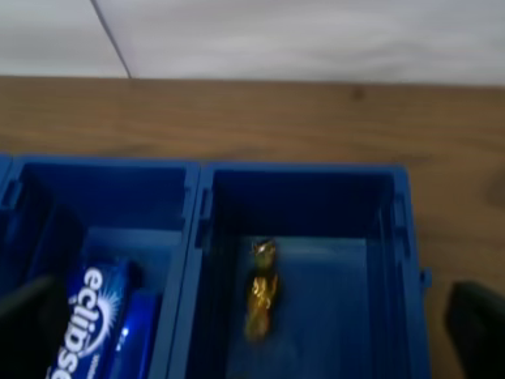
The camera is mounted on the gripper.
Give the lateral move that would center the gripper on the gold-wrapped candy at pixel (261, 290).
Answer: left: 0.3 centimetres
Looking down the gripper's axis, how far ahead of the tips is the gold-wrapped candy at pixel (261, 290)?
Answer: ~10.0 centimetres
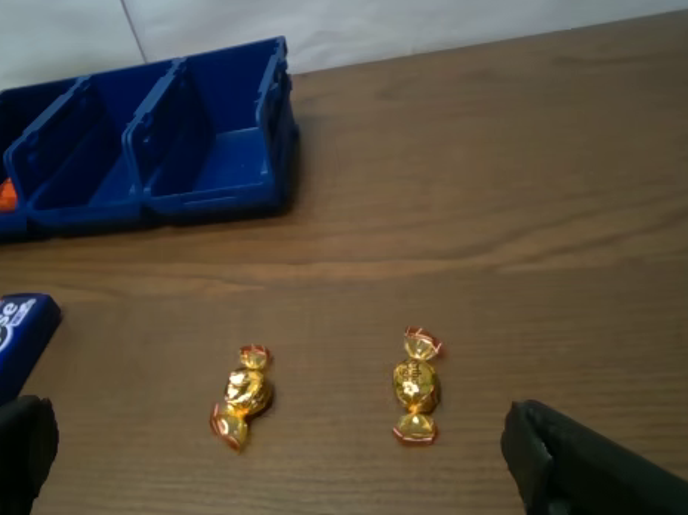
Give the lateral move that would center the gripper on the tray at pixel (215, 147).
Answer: left: 7.4 centimetres
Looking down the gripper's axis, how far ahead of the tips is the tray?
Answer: ~38.2 centimetres
